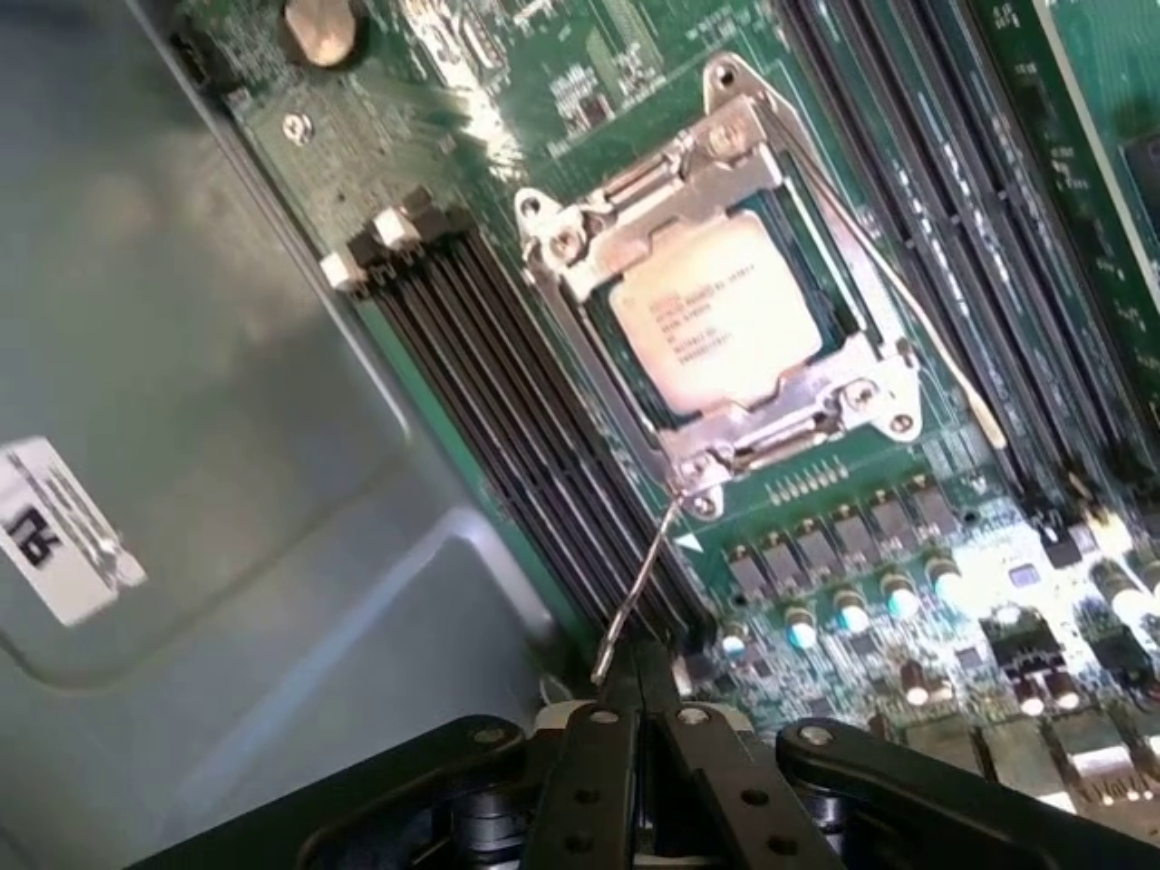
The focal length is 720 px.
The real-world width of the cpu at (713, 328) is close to 0.042 m.
